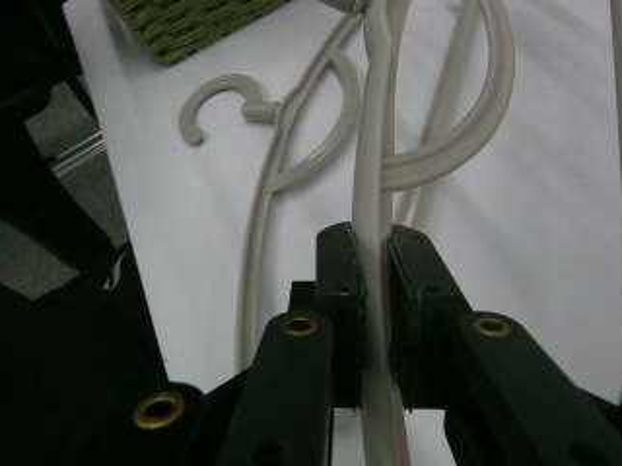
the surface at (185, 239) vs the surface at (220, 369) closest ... The surface at (220, 369)
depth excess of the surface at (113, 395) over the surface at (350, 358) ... 208 mm
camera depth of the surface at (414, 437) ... 178 mm
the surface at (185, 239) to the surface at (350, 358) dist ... 205 mm
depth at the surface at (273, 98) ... 295 mm
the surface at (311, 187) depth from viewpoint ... 252 mm
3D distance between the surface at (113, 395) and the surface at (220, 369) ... 113 mm
